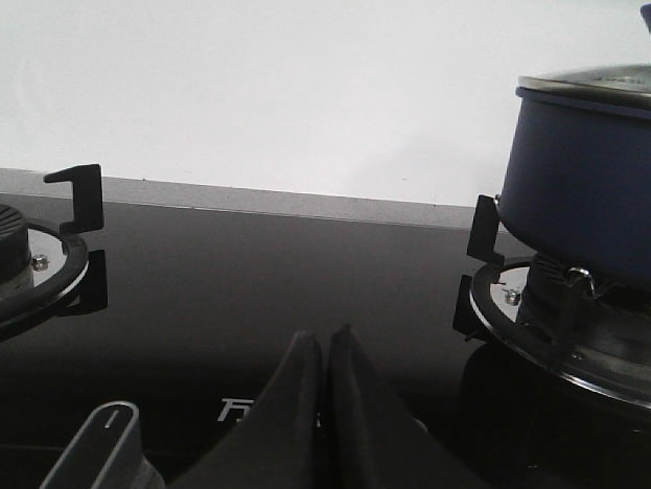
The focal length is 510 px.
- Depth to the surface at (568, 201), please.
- Approx. 27.0 cm
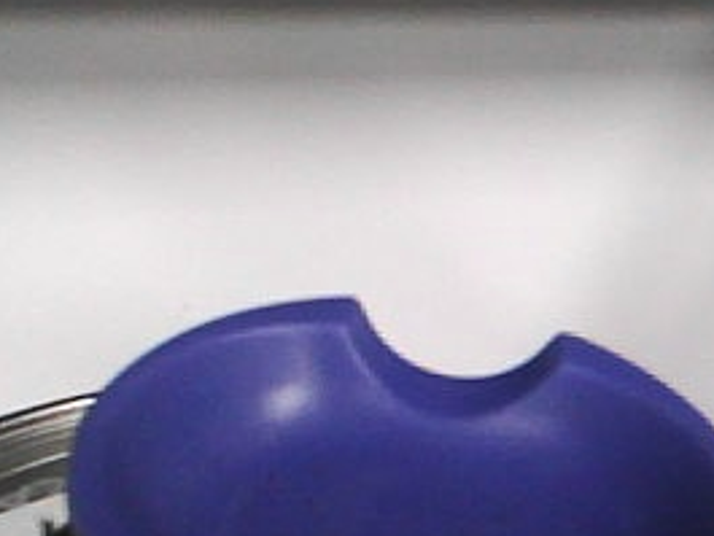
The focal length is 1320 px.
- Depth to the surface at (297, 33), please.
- Approx. 36.1 cm
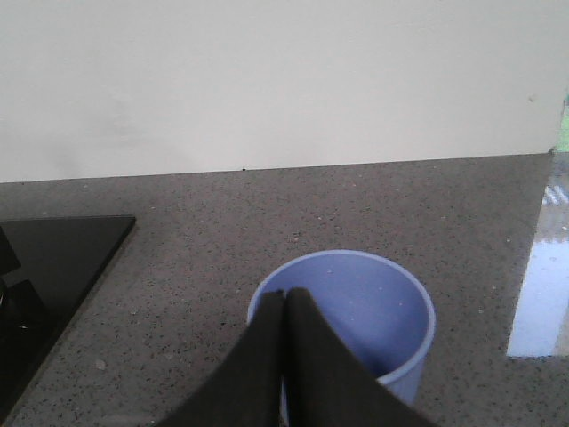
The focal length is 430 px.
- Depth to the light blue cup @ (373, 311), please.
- Approx. 23.6 cm
